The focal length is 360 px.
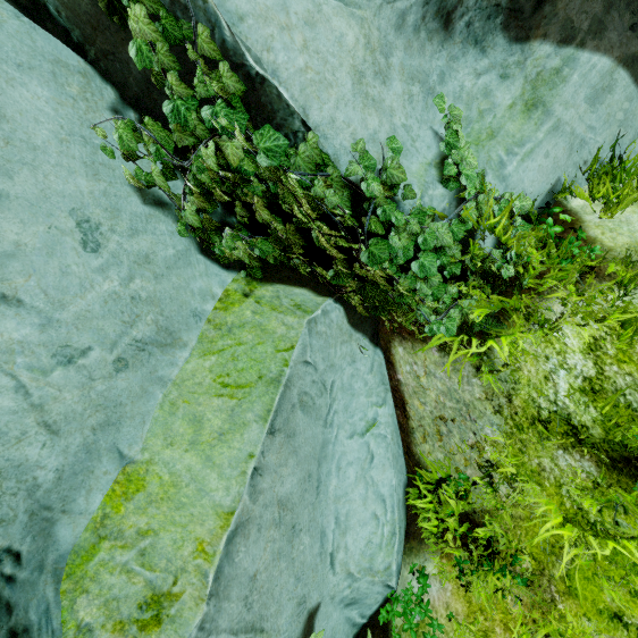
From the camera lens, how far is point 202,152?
7.33 feet

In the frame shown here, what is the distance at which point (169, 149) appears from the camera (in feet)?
7.50

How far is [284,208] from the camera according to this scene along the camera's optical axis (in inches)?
111

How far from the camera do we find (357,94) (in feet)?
7.84

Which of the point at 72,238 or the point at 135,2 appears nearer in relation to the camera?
the point at 135,2

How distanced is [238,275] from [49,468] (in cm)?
179

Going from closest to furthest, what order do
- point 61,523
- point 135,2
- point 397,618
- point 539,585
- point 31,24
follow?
point 135,2 < point 61,523 < point 31,24 < point 539,585 < point 397,618

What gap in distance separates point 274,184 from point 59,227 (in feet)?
4.34

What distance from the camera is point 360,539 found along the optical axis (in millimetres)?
2981

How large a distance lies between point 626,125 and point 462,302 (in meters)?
2.14

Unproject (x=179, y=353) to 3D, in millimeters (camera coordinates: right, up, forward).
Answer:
(-1005, -252, 2640)

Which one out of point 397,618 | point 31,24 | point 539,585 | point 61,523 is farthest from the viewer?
point 397,618

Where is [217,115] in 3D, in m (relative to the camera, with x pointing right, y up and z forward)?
(-0.58, 1.17, 2.10)

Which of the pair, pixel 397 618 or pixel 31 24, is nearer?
pixel 31 24

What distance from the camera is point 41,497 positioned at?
191 cm

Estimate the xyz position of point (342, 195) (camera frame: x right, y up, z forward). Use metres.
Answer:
(0.15, 0.80, 2.36)

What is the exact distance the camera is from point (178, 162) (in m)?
2.34

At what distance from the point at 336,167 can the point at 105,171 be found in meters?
1.55

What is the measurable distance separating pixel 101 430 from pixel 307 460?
4.50 feet

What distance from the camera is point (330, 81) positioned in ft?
7.46

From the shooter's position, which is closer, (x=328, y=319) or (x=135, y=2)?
(x=135, y=2)

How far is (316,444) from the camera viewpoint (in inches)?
110

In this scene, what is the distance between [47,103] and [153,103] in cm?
63
